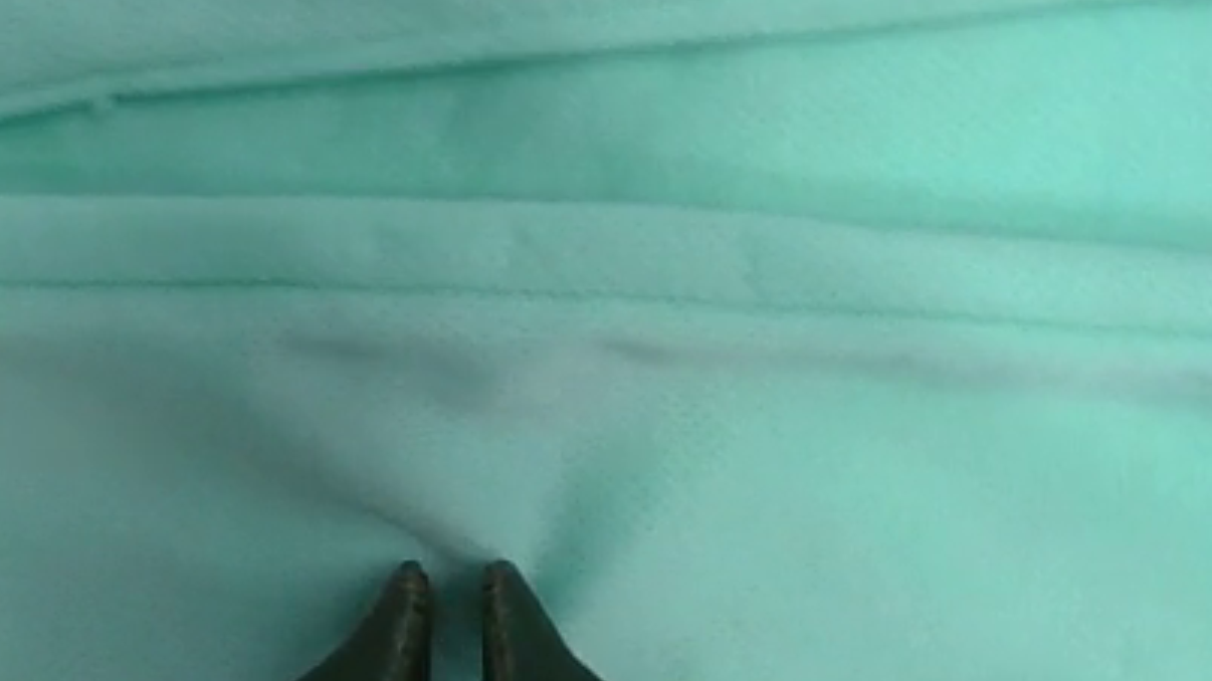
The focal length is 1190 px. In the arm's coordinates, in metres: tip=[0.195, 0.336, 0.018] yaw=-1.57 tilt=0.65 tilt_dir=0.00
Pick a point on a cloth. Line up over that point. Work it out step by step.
Cloth: pixel (788, 176)
Spot straight below the gripper: (454, 590)
Offset right in the picture ≈ 0.039 m
Offset up in the picture ≈ 0.051 m
Picture right, in the arm's axes = (cos(yaw), sin(yaw)) = (cos(-1.57), sin(-1.57)) = (0.001, -1.000)
Picture up, in the arm's axes = (-sin(yaw), cos(yaw)) = (1.000, 0.001)
Move = offset right × picture right + offset up × picture up = 0.039 × (0.001, -1.000) + 0.051 × (1.000, 0.001) = (0.051, -0.039) m
New position = tip + move = (0.195, 0.336) + (0.051, -0.039) = (0.246, 0.297) m
Length of the move = √(0.051² + (-0.039)²) = 0.064 m
Lined up already (within 0.02 m)? 0.064 ≥ 0.02, so no
